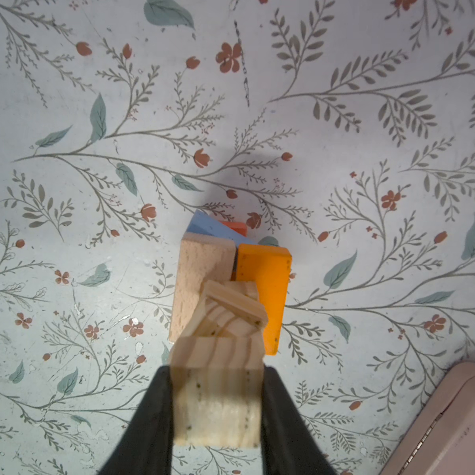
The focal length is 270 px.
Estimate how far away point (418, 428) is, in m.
0.231
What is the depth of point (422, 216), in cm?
19.0
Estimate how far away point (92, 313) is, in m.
0.219
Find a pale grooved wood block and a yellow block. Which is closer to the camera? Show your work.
Pale grooved wood block: pixel (216, 367), depth ≈ 8.3 cm
Yellow block: pixel (263, 266), depth ≈ 14.1 cm
Comparison: 8.3 < 14.1
Closer: pale grooved wood block
